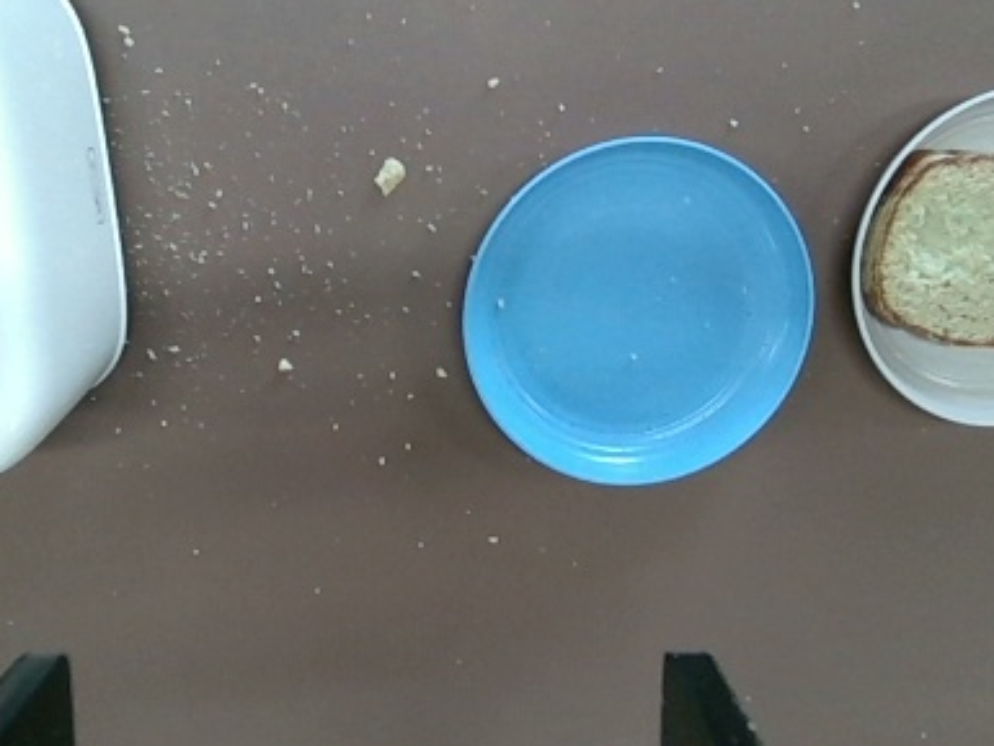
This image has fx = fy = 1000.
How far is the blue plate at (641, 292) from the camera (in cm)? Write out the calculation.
Real span ≈ 19.7 cm
Opposite edges: (637, 138), (637, 483)
Span in pixels = 483 - 138 = 345 px
Depth = focal length * real span / span in pixels = 1000 * 19.7 / 345 = 57.1 cm
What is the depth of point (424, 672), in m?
0.615
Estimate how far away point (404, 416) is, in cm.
57.9
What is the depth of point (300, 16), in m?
0.527
